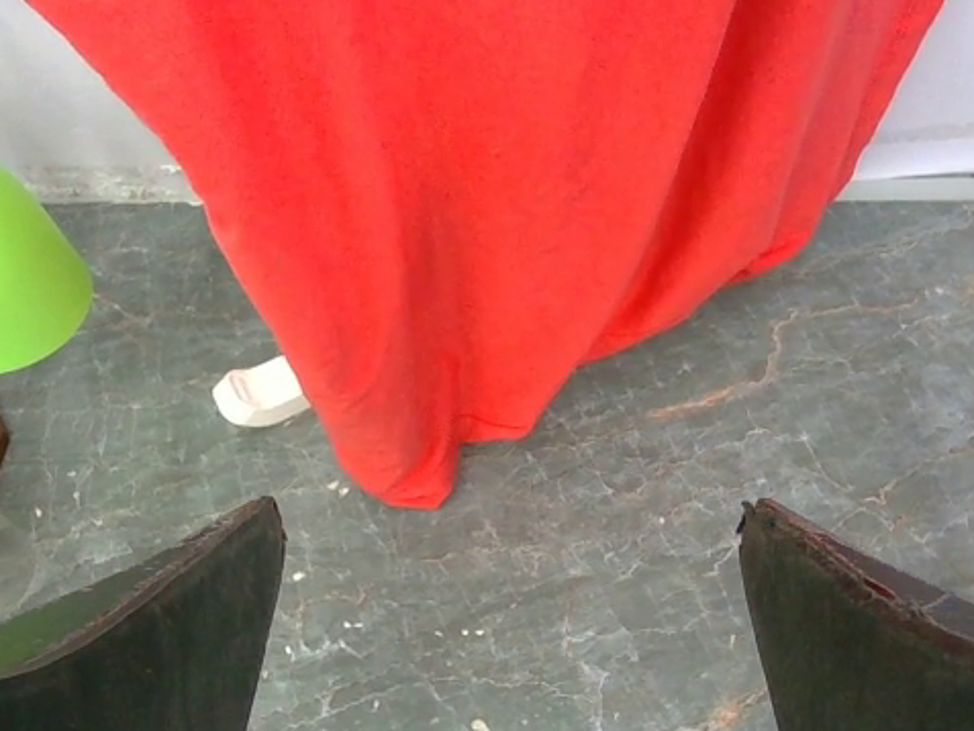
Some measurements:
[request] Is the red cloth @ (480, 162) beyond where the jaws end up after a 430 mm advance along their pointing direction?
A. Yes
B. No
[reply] B
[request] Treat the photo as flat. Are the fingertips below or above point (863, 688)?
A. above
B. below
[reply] A
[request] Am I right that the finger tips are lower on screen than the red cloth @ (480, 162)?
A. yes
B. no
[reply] A
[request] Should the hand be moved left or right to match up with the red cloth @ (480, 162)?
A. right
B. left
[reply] B
